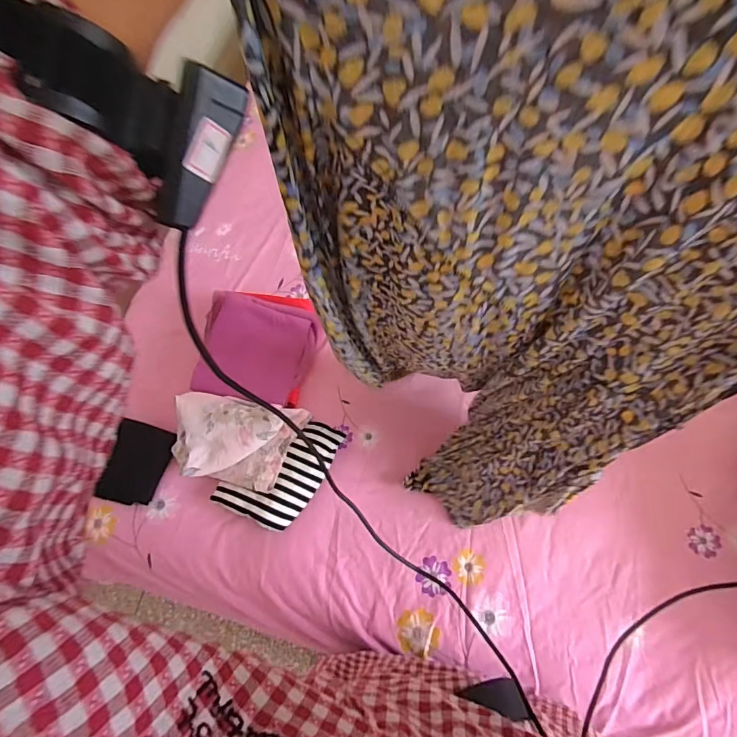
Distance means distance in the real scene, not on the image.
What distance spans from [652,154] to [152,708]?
0.400m

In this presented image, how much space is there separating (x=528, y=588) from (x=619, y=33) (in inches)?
28.39

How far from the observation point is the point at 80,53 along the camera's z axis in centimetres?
17.1

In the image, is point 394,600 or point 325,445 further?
point 325,445

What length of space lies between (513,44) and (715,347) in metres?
0.339

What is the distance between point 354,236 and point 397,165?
0.115 m

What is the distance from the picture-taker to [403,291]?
1.614ft

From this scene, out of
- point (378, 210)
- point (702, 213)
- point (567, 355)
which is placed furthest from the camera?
point (567, 355)

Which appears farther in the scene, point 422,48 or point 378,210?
point 378,210

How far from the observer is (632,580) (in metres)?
0.714

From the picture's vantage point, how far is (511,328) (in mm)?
506

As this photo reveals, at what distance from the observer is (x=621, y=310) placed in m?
0.449

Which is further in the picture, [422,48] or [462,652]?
[462,652]

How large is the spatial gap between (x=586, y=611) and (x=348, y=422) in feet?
1.599

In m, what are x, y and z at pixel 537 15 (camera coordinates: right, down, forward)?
(0.087, -0.181, 0.241)

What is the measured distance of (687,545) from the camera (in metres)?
0.724

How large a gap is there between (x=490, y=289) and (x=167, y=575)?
720mm

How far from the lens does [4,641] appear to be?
0.142 metres

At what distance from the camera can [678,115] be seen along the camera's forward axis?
0.278 metres

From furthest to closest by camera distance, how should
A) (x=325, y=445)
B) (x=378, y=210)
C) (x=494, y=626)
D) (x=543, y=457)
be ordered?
(x=325, y=445) → (x=494, y=626) → (x=543, y=457) → (x=378, y=210)

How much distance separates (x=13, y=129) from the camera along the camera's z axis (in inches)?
6.00

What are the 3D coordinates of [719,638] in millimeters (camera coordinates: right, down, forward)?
(498, 382, 665)

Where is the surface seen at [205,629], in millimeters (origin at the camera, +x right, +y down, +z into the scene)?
(-435, 695, 1251)
